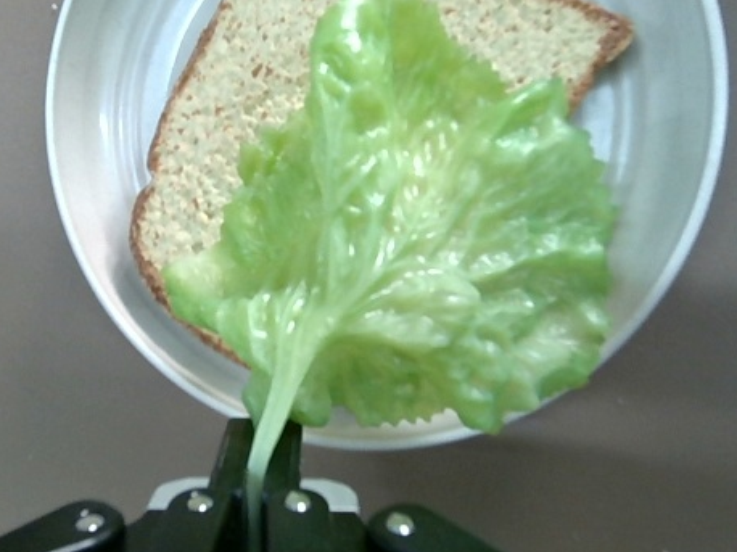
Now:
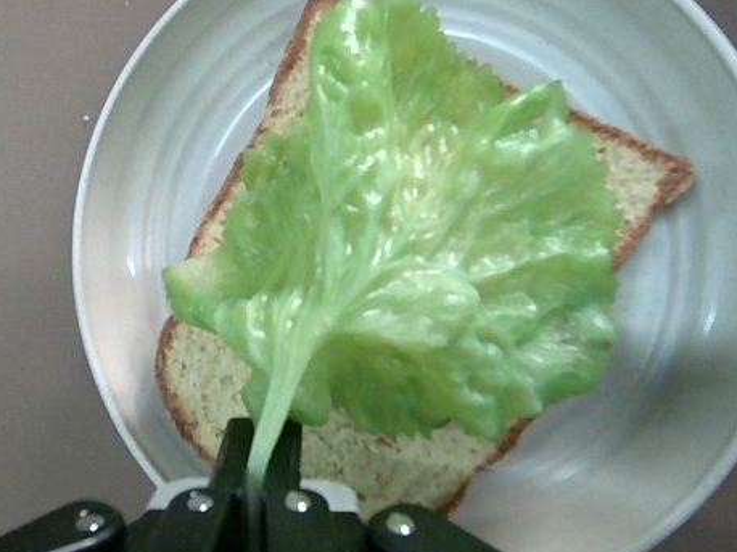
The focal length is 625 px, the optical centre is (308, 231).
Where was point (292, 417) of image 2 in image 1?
on the gripper
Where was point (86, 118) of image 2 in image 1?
[53, 7]
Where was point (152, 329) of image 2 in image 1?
[126, 206]
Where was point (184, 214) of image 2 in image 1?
[153, 97]
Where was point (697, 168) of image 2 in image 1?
[637, 25]
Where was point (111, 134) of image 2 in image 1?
[78, 15]
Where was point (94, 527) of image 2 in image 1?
on the gripper
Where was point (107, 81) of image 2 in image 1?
out of view
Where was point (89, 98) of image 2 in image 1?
out of view
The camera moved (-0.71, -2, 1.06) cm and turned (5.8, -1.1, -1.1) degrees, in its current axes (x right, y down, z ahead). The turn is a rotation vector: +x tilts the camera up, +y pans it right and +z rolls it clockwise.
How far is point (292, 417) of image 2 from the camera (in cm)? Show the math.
In image 1: it moves with the camera, so can't triangulate
Depth ≈ 13.3 cm
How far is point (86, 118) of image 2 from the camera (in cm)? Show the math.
In image 1: (53, 7)
Lens distortion: small
Corrected for the turn = (53, 7) rotated by (-5.8, 1.1, 1.1) degrees = (78, 73)
Shift in y = 73 − 118 = -45 px
Pixels from centre = 73 − 231 = -158 px
Depth = (focal length × move down − pixels from centre × move ahead) ÷ shift = (625 × (-2) − (-158) × 1.06) ÷ (-45) = (-1250 − (-167.48)) ÷ (-45) = -1082.52 ÷ (-45) = 24.1 cm
